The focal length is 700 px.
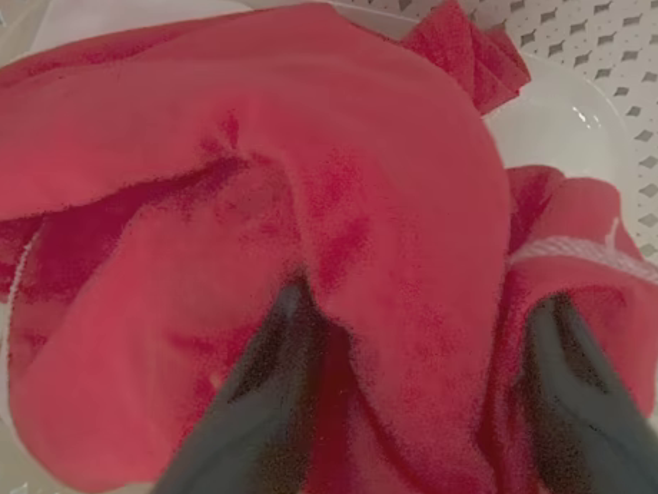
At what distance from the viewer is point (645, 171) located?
206 millimetres

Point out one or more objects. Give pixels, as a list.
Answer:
- red clothes (193,159)

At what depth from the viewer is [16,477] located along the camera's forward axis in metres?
0.24

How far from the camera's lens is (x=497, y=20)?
207 mm

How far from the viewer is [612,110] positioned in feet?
0.69
